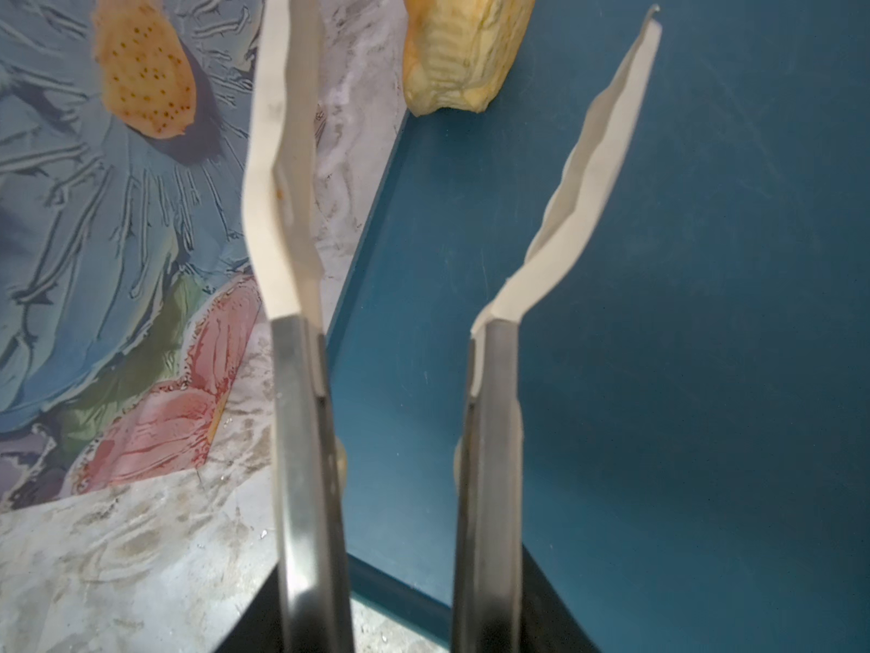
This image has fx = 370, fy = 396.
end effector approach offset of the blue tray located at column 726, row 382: 7.5 cm.
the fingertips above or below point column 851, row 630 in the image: Above.
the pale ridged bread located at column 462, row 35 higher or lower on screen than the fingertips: Higher.
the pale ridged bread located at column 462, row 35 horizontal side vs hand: Right.
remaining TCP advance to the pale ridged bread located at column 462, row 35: 12.7 cm.
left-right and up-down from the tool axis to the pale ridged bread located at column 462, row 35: Right 2.7 cm; up 12.0 cm.
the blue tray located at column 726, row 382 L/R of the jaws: Right.
